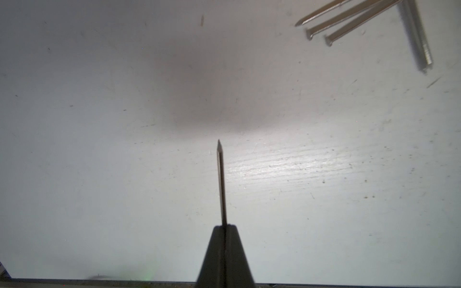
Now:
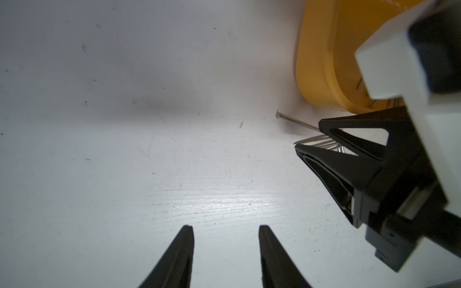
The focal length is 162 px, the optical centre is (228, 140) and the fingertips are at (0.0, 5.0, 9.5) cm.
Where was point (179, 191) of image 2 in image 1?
[154, 126]
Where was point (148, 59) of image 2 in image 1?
out of view
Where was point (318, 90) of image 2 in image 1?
out of view
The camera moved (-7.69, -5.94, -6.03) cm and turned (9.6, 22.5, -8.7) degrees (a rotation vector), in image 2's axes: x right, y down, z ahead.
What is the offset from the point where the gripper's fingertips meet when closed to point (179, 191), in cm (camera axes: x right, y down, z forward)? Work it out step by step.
Match in image 1: (154, 126)
Lens distortion: small
With the camera's turn undone = (154, 126) rotated by (-9.6, -22.5, 8.7) degrees = (58, 133)
Disparity in x = 58 - 179 = -121 px
Pixels from centre = 58 - 228 = -170 px
Depth = (focal length * move right - pixels from centre * move ahead) / disparity = (162 * (-7.69) - (-170) * (-6.03)) / (-121) = (-1245.78 - 1025.1) / (-121) = -2270.88 / (-121) = 18.8 cm
Right of the camera: about -5.6 cm
Down from the camera: about 5.5 cm
Offset = (right, down, depth) - fingertips = (-5.6, 5.5, 18.8) - (0.0, 5.0, 9.5) = (-5.6, 0.5, 9.3) cm
Would closing now pinch that exact spot? no
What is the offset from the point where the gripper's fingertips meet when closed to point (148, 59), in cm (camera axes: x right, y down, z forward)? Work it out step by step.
Match in image 1: out of view, so can't triangulate
Depth: about 16.3 cm
Right of the camera: about -8.0 cm
Down from the camera: about -7.7 cm
Offset = (right, down, depth) - fingertips = (-8.0, -7.7, 16.3) - (0.0, 5.0, 9.5) = (-8.0, -12.7, 6.8) cm
Would closing now pinch that exact spot? no
